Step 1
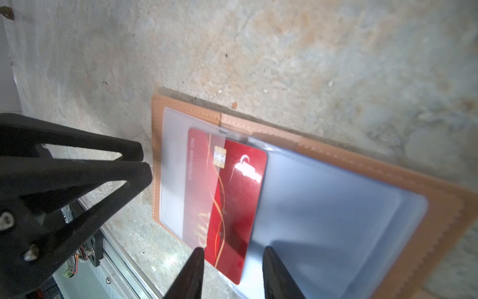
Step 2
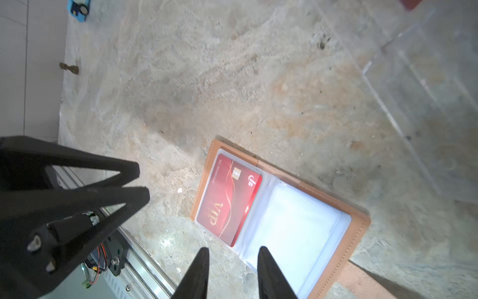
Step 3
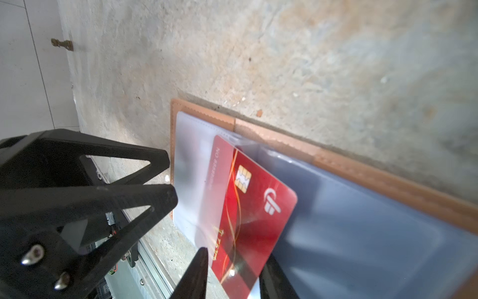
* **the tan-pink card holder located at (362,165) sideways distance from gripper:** right 4.9 cm
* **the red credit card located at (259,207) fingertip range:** 3.5 cm
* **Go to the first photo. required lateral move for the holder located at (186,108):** left
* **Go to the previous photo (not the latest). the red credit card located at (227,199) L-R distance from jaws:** left 0.2 cm
